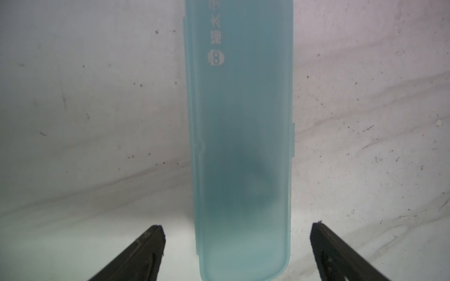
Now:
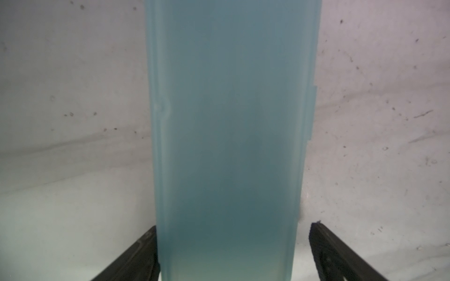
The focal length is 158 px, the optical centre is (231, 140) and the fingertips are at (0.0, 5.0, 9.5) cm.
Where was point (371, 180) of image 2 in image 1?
[341, 177]
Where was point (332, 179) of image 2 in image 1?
[315, 180]
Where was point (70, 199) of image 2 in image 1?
[132, 217]
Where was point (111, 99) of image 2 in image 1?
[160, 143]
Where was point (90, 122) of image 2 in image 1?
[145, 160]
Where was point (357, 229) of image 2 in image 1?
[336, 214]
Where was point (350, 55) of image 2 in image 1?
[316, 96]
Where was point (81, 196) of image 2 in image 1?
[140, 214]
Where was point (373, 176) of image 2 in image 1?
[342, 174]
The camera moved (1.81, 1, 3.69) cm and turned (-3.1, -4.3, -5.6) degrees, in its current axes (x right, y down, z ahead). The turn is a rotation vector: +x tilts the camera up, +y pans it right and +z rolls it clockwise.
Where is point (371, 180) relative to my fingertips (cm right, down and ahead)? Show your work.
Same point in image 1: (341, 177)
Lens distortion: small
Without the rotation = (341, 177) rotated by (3.1, 4.3, 5.6) degrees = (354, 181)
Shift in x = 354 - 371 = -17 px
Pixels from centre = 354 - 231 = 123 px
Depth = (focal length * move right - pixels from centre * move ahead) / shift = (158 * 1.81 - 123 * 3.69) / (-17) = (285.98 - 453.87) / (-17) = -167.89 / (-17) = 9.9 cm
Right of the camera ~ 8.8 cm
Down from the camera ~ 2.3 cm
From the fingertips = (right, down, depth) - fingertips = (8.8, 2.3, 9.9) - (0.0, 5.0, 9.5) = (8.8, -2.7, 0.4) cm
Between the fingers? no
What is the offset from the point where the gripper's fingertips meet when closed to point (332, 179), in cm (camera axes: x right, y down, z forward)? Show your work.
Same point in image 1: (315, 180)
Lens distortion: small
Without the rotation = (315, 180) rotated by (3.1, 4.3, 5.6) degrees = (325, 181)
Shift in x = 325 - 332 = -7 px, too small to triangulate
Depth ~ 9.9 cm
Right of the camera = (x - centre x) * depth / focal length = (332 - 231) * 9.9 / 158 = 6.3 cm
Down from the camera = (y - centre y) * depth / focal length = (179 - 140) * 9.9 / 158 = 2.4 cm
From the fingertips = (right, down, depth) - fingertips = (6.3, 2.4, 9.9) - (0.0, 5.0, 9.5) = (6.3, -2.6, 0.4) cm
Between the fingers? no
